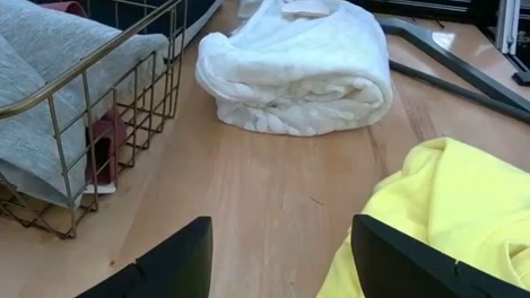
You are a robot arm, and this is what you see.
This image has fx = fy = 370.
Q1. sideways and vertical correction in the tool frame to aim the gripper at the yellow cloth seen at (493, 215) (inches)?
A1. Right 5.3 inches, then down 1.8 inches.

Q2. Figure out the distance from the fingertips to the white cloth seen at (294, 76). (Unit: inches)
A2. 8.6 inches.

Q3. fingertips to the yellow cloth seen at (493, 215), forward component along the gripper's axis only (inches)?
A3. 3.7 inches.

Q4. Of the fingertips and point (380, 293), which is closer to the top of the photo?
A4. The fingertips.

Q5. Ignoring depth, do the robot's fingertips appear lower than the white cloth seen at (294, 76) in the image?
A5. Yes.

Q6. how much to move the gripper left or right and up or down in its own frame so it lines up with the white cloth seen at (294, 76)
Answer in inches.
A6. Right 1.2 inches, then up 0.8 inches.

